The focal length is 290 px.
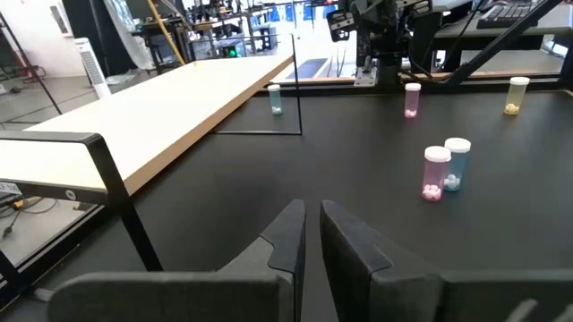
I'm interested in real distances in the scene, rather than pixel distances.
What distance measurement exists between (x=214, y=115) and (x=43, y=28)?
16.818 ft

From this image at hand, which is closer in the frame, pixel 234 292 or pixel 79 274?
pixel 234 292

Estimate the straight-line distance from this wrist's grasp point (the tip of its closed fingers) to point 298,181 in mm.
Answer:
314

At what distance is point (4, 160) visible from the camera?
24.0 cm

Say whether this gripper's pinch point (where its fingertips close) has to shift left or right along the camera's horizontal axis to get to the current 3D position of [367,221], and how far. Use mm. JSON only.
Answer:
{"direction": "right", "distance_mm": 80}

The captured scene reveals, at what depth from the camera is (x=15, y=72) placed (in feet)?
13.119

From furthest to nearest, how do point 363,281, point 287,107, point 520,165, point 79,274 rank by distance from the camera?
1. point 287,107
2. point 520,165
3. point 79,274
4. point 363,281

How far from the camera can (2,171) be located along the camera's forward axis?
22.3 cm

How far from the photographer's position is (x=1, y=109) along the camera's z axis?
3654mm

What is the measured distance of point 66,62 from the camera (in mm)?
4064

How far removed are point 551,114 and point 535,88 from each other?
0.486 ft

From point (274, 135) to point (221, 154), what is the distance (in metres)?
0.110

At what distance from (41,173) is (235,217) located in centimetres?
20.6

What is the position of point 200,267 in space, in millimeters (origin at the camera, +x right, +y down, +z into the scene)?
(-93, 109, 304)

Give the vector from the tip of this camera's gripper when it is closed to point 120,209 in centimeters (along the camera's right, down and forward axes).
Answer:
(-11.5, 0.9, 7.0)

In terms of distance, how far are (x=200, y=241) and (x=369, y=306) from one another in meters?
0.306

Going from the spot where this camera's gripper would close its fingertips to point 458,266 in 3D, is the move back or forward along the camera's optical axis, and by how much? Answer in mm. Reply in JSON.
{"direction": "forward", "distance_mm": 158}

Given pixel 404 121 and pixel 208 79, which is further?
pixel 404 121

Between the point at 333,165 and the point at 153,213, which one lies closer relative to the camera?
the point at 153,213

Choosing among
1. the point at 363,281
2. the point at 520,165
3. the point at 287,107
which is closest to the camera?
the point at 363,281

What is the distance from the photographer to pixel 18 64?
386.5 cm

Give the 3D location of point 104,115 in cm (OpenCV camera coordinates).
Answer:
(-20.5, -5.4, 32.0)

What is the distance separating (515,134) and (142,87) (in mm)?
582

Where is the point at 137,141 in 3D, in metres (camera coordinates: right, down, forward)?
(-0.127, -0.019, 0.242)

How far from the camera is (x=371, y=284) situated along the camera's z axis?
0.201ft

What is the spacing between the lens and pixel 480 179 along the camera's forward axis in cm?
37.5

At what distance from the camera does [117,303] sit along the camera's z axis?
1.39 inches
